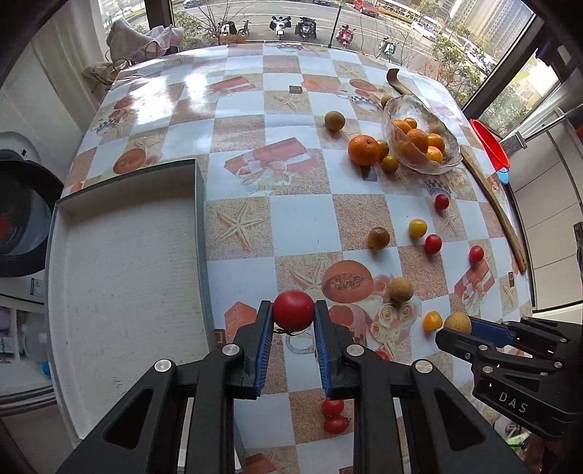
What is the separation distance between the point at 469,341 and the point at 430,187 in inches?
8.60

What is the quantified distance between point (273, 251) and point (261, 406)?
0.484 ft

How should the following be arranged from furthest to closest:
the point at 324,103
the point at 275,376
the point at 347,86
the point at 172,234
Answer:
the point at 347,86
the point at 324,103
the point at 172,234
the point at 275,376

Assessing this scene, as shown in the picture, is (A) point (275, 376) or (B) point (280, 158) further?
(B) point (280, 158)

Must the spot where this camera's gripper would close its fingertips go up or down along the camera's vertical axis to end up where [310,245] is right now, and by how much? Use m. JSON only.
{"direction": "up", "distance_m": 0.038}

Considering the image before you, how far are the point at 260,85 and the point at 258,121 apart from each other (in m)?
0.093

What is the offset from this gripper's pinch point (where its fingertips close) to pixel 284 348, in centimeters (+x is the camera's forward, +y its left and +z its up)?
(5.5, 0.8, -5.3)

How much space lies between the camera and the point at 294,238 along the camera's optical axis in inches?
8.45

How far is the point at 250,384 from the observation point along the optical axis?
0.062m

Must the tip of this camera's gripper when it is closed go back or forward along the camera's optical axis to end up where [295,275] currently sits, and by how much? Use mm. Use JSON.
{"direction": "forward", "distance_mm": 74}

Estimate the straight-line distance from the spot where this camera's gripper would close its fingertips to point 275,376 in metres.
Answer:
0.092

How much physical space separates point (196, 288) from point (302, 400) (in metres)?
0.142

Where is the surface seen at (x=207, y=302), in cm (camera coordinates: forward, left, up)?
(17.3, 7.1, -4.4)

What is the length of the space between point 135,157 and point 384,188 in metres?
0.316

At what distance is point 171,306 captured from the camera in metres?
0.178

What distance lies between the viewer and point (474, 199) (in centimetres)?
27.1

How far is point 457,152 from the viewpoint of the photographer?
9.23 inches

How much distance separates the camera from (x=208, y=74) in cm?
27.8

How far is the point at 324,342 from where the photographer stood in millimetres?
82

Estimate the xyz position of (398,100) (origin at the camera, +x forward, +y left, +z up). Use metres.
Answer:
(0.244, -0.150, 0.213)

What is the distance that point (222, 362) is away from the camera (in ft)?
0.218

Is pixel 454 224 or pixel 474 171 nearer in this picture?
pixel 454 224

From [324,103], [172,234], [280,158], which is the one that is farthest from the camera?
[324,103]

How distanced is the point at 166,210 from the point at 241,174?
0.088m

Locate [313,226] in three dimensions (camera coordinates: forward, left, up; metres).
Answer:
(0.220, -0.019, 0.022)

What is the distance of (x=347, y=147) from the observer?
10.11 inches

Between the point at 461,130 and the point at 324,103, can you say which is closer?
the point at 324,103
